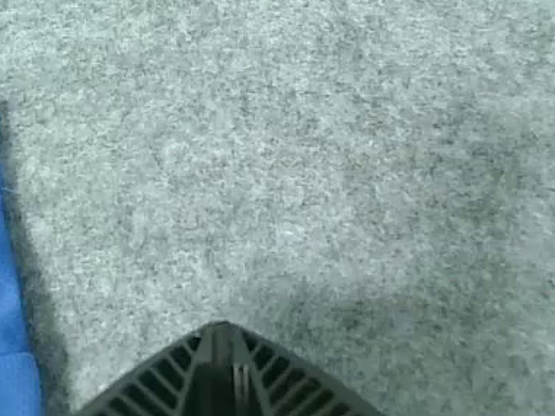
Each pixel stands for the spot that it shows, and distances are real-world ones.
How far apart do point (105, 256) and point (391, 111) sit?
0.084 meters

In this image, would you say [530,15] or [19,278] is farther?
[530,15]

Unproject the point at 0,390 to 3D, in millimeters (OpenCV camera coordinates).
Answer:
(-60, 40, 141)

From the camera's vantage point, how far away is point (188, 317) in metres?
0.160

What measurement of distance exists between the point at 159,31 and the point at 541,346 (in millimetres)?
133

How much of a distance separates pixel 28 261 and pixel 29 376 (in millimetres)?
34

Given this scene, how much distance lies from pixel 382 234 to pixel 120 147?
74mm

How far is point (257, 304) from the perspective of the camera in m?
0.161

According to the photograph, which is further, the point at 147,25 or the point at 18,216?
the point at 147,25

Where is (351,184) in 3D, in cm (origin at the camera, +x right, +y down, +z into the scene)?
(1.9, -0.6, 17.1)

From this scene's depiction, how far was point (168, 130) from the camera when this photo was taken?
0.180 metres

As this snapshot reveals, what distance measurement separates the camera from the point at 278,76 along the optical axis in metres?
0.184

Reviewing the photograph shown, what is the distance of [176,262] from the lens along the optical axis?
0.166 meters

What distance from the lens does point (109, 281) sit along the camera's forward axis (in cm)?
16.5

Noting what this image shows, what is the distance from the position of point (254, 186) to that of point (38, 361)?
0.069m

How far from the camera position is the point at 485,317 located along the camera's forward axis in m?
0.157

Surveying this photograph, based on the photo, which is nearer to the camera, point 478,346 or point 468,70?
point 478,346

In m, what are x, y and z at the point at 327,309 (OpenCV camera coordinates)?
(0.012, 0.025, 0.159)

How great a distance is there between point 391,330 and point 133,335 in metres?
0.062

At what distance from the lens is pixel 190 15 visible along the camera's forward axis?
194mm

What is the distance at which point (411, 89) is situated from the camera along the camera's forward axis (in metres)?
0.180
